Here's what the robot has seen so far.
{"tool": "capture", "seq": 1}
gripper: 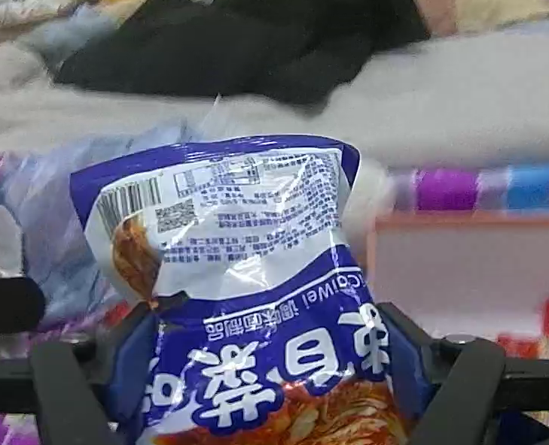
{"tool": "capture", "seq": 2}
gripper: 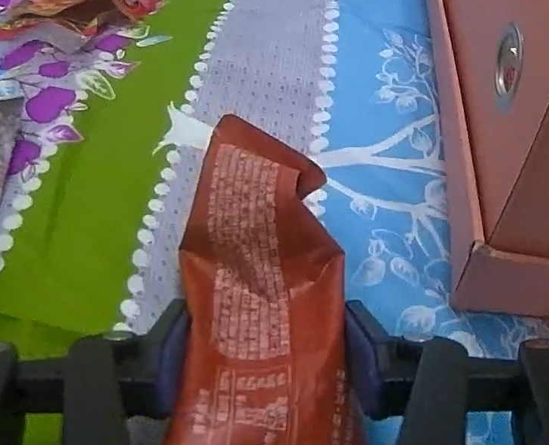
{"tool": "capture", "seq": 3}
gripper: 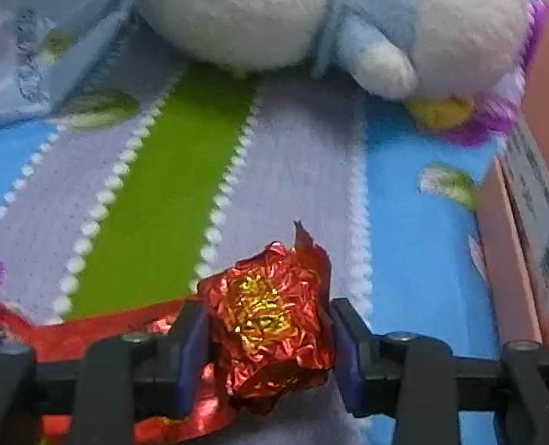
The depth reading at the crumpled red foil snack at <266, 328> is one hundred thirty-five millimetres.
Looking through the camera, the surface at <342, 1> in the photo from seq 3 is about two hundred sixty-five millimetres away.
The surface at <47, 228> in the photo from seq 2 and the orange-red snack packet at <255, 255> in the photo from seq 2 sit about eighty-five millimetres from each other.
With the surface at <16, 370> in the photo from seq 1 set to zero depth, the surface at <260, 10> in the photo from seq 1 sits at eight hundred seventy millimetres.
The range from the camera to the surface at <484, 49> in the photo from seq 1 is nine hundred thirty-three millimetres.
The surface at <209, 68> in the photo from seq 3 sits three hundred eighteen millimetres from the camera.
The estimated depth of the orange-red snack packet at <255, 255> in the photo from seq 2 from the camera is one hundred forty-six millimetres.
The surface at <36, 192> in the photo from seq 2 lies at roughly one hundred ninety-three millimetres from the camera.
